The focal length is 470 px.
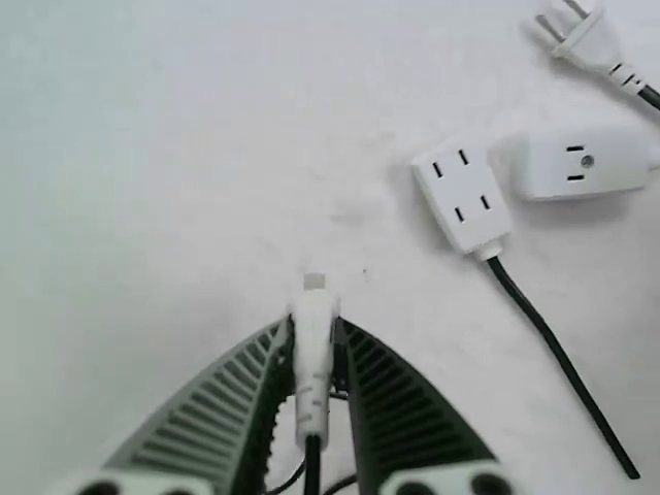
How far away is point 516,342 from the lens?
0.22 m

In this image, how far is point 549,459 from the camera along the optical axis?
231 mm

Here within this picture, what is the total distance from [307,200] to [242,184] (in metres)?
0.03

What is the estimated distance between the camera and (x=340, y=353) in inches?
4.70

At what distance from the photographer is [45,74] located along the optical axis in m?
0.22

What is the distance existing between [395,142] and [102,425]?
22.0 cm

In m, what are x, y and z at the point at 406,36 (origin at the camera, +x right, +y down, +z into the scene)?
(0.035, -0.083, 0.190)

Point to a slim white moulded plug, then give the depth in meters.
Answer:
(310,361), 0.122 meters

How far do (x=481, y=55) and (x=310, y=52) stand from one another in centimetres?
6.9

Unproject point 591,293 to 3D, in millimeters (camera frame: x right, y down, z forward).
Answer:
(120, 23, 209)

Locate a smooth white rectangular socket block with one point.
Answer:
(460, 196)

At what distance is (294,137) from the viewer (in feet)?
0.68

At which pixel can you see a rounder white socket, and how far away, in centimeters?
[579,165], 19.5 centimeters

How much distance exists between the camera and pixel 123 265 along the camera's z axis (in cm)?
23.8

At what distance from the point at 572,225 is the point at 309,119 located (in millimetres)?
122

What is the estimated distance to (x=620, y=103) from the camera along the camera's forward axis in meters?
0.19

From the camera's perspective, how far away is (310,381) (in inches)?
4.70
